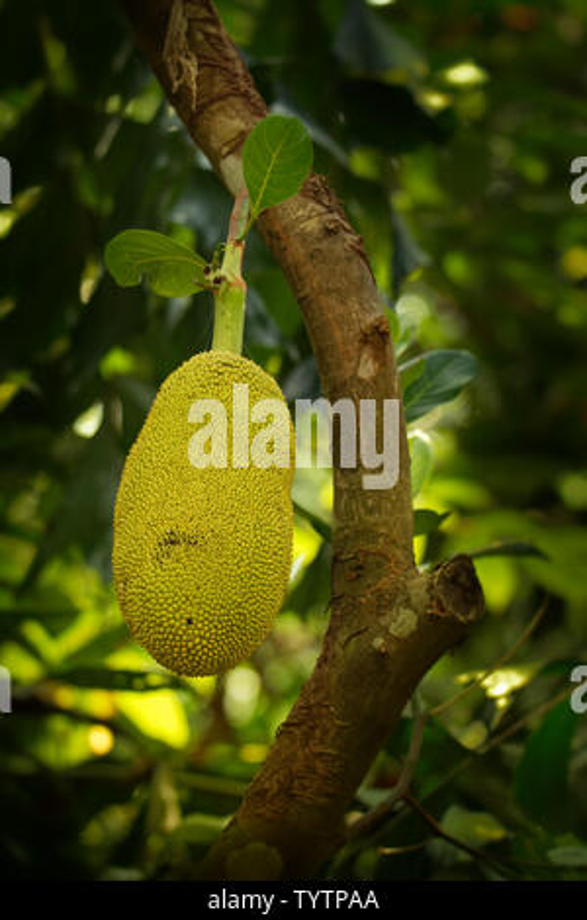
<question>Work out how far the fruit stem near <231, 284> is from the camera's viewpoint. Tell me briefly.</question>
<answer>Depth: 1.45 metres.</answer>
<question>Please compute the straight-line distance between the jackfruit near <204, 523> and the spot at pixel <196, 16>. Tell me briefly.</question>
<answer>The distance is about 0.63 metres.</answer>
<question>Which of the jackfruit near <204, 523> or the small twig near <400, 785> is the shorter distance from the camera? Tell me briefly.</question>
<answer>The jackfruit is closest.</answer>
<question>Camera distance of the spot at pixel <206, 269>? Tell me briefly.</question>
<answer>It's about 1.49 metres away.</answer>
